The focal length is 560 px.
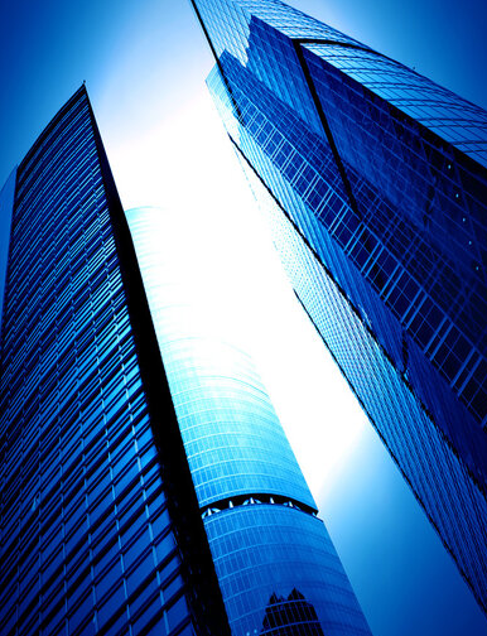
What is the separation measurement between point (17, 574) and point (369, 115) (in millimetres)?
49082

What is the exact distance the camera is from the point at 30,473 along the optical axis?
58171 mm

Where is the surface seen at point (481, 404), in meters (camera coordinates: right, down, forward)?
(14.26, 5.18, 32.82)

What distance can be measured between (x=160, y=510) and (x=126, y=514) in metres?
4.60

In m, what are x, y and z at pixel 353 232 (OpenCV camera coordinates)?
(10.67, -8.21, 53.74)

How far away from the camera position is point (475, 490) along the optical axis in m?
53.1

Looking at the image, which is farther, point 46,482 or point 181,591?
point 46,482

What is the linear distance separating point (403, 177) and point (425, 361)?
13682 millimetres

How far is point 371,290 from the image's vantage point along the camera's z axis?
48738 mm

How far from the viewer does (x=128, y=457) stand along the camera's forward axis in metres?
42.2

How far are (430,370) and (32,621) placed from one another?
34995 mm

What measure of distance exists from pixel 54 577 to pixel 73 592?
488 cm

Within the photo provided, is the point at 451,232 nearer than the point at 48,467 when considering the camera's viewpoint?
Yes

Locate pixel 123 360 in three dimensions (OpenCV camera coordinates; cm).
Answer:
(-1133, 399, 5252)

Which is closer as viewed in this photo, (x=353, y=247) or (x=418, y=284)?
(x=418, y=284)

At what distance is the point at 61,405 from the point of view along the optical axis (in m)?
60.3

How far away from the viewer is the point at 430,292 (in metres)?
39.0

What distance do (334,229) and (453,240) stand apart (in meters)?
23.6

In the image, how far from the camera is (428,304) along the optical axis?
39.1 meters

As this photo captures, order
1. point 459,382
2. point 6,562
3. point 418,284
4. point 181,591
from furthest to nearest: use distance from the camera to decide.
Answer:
point 6,562, point 418,284, point 459,382, point 181,591

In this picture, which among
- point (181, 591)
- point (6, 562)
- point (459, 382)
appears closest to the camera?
point (181, 591)

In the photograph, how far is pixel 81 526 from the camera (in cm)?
4322

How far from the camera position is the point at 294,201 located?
75.0m
